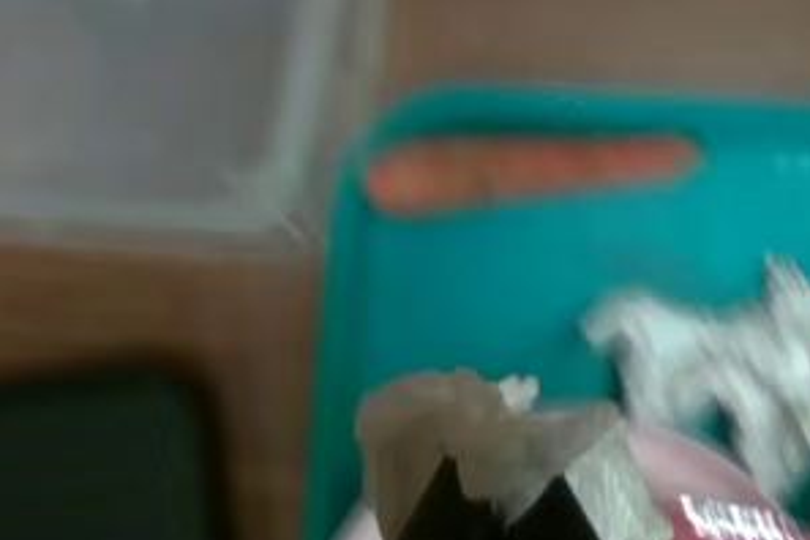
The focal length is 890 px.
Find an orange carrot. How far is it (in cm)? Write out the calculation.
Location: (440, 175)
Opposite edges: (366, 182), (700, 154)
Size in the image = sqrt((700 - 366)^2 + (182 - 154)^2) = 335 px
Physical size: about 12.2 cm
Distance = focal length * physical size / size in the image = 890 * 12.2 / 335 = 32.4 cm
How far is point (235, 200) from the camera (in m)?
0.329
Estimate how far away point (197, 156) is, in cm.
33.3
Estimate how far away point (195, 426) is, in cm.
32.4
